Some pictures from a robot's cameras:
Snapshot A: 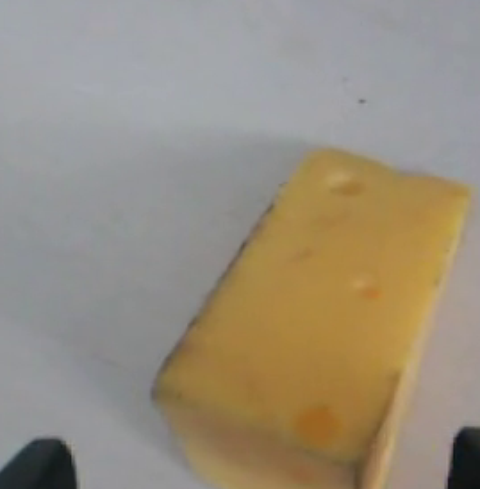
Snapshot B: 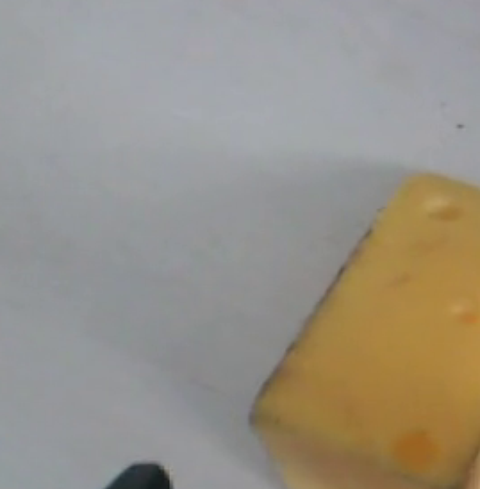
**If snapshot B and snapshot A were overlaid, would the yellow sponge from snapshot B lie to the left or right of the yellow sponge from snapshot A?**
right

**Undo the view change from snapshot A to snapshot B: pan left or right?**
right

